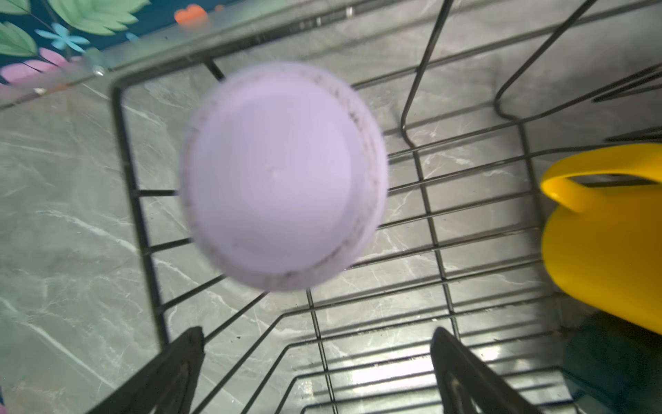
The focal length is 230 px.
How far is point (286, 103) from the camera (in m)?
0.06
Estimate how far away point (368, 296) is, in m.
0.21
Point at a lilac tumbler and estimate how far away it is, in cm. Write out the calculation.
Pixel: (283, 175)
Edges: (178, 176), (388, 176)
Apparent size = 388 − 178 = 210 px
Physical size ≈ 5.8 cm
Depth = focal length × physical size / apparent size = 230 × 5.8 / 210 = 6.4 cm
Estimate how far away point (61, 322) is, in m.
0.24
